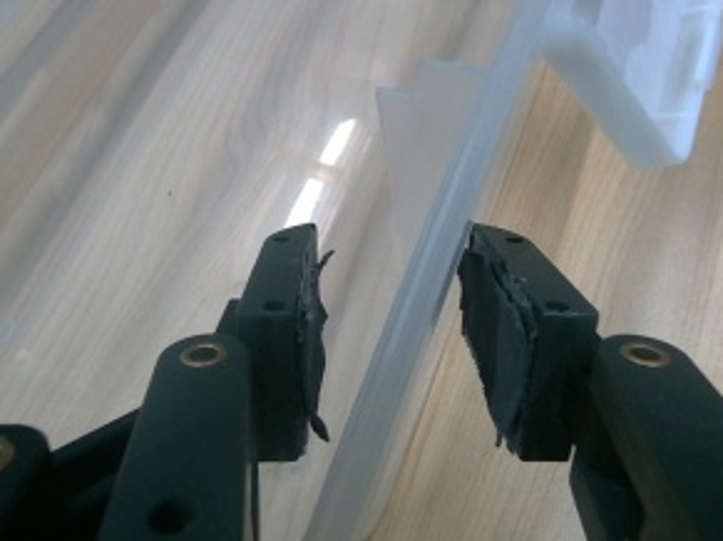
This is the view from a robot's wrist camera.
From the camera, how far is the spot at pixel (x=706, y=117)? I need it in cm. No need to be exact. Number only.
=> 19
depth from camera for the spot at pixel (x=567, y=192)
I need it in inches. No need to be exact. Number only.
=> 7
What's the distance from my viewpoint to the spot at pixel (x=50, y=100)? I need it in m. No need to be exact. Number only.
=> 0.23
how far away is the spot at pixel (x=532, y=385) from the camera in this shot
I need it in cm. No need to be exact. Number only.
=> 7
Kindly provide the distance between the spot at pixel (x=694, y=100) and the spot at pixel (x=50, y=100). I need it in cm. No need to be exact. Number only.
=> 24
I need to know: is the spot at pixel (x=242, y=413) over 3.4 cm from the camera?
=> yes
